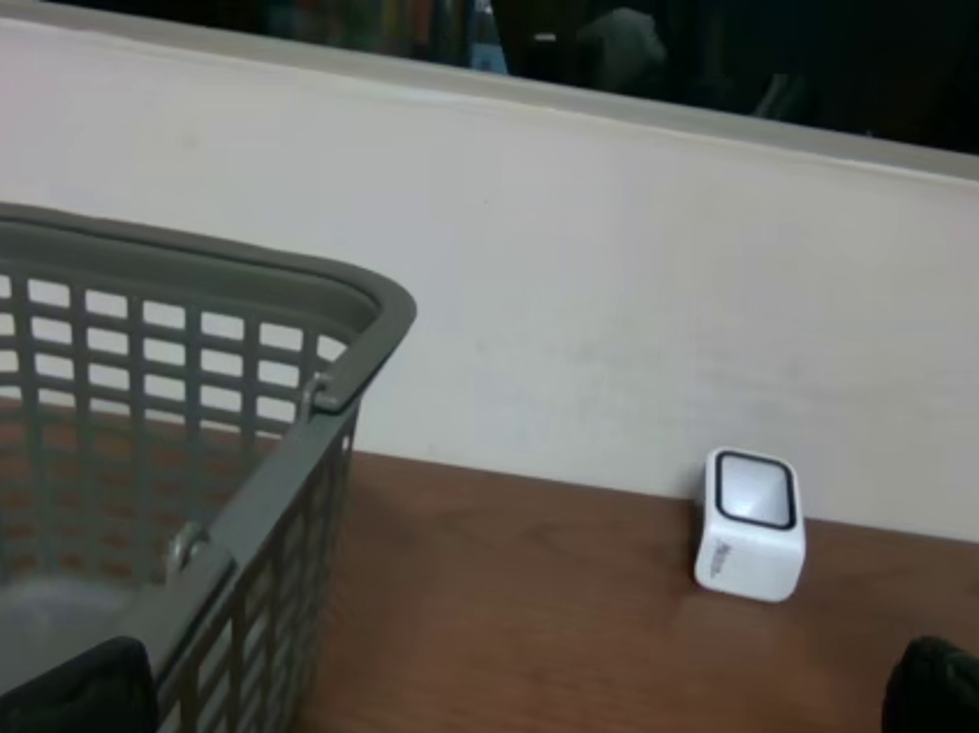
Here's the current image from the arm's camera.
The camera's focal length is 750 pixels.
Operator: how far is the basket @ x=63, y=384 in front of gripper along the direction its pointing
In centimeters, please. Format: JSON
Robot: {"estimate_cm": 34.1}
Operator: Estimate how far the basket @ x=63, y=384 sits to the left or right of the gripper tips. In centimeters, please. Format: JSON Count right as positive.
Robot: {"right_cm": -26.8}
